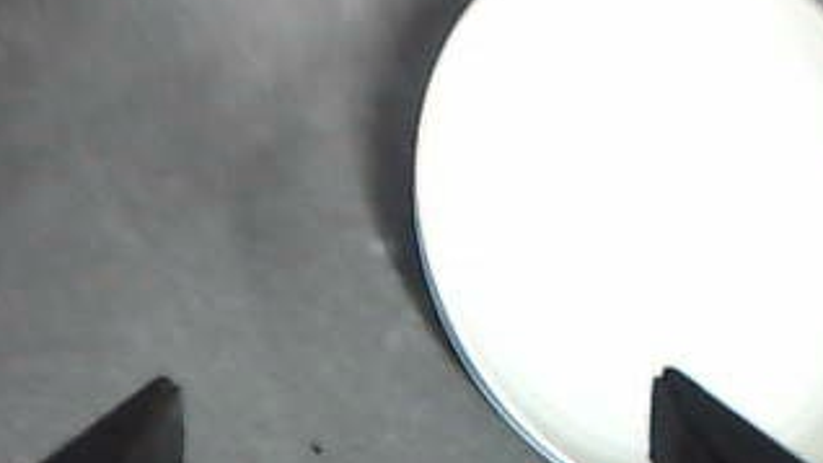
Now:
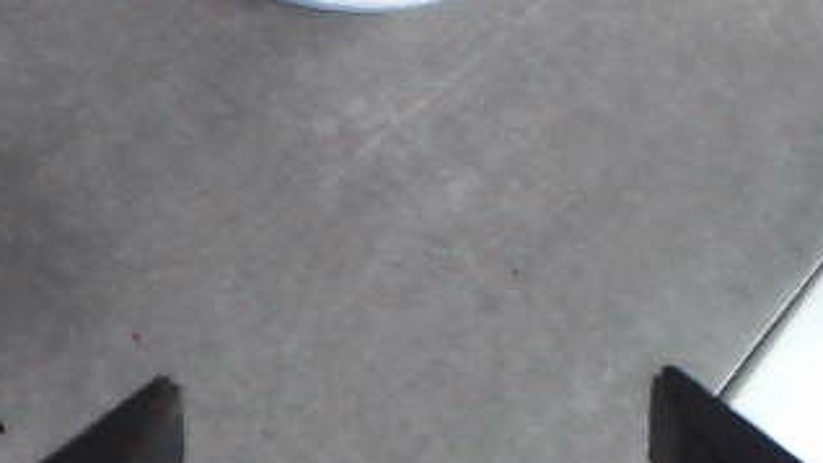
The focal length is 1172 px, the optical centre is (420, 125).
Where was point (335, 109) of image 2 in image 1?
out of view
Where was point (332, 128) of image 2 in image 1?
out of view
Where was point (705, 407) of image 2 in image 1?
on the gripper
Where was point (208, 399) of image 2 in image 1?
out of view
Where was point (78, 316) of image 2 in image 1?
out of view
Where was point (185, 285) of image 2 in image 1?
out of view
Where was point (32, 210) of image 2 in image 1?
out of view
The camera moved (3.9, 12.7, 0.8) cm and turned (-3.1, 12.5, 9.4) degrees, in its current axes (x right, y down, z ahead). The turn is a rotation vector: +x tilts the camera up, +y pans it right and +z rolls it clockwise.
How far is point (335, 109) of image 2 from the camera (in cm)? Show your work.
Match in image 1: out of view, so can't triangulate
Estimated depth ≈ 39.1 cm
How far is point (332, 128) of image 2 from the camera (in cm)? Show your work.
Match in image 1: out of view, so can't triangulate
Estimated depth ≈ 38.9 cm
